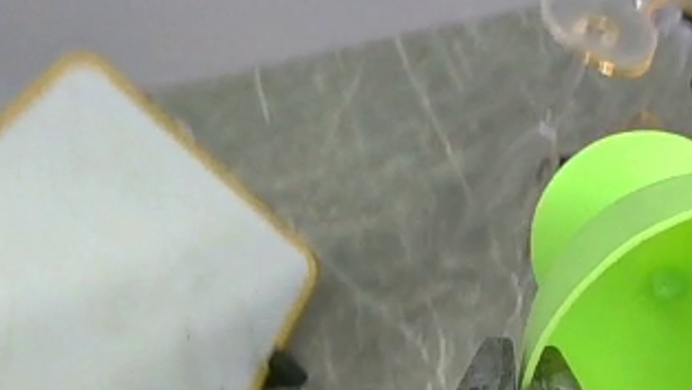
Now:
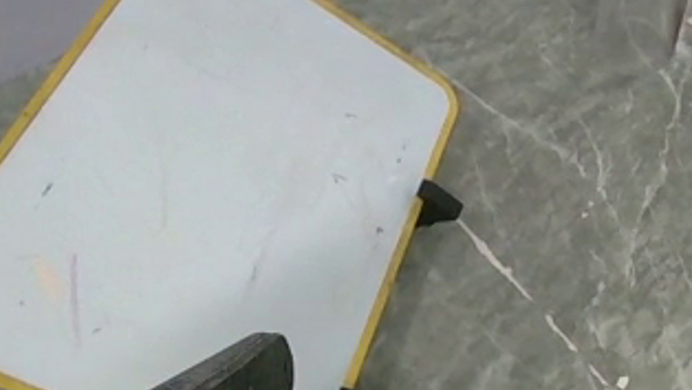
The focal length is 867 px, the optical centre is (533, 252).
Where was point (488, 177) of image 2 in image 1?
[334, 347]
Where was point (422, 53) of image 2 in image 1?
[286, 214]
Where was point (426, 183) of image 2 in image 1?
[276, 351]
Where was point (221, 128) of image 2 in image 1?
[81, 274]
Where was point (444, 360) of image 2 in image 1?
out of view
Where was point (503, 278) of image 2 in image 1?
out of view
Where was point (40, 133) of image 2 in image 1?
out of view
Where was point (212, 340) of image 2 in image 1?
out of view
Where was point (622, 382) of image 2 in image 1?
out of view
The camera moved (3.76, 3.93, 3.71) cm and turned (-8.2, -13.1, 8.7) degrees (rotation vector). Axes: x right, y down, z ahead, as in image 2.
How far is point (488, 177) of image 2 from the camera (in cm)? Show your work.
Same point in image 1: (334, 347)
Lens distortion: small
Corrected for the turn = (334, 347) rotated by (8.2, 13.1, -8.7) degrees = (543, 235)
Parallax in y = 235 - 177 = 58 px
Pixels from centre = 235 - 252 = -17 px
Depth = (focal length * move down - pixels from centre * move ahead) / parallax = (867 * 3.93 - (-17) * 3.71) / 58 = (3407.31 - (-63.07)) / 58 = 3470.38 / 58 = 59.8 cm
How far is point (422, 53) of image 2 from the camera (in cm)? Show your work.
Same point in image 1: (286, 214)
Lens distortion: small
Corrected for the turn = (286, 214) rotated by (8.2, 13.1, -8.7) degrees = (476, 114)
Parallax in y = 114 - 53 = 61 px
Pixels from centre = 114 - 252 = -138 px
Depth = (focal length * move down - pixels from centre * move ahead) / parallax = (867 * 3.93 - (-138) * 3.71) / 61 = (3407.31 - (-511.98)) / 61 = 3919.29 / 61 = 64.3 cm
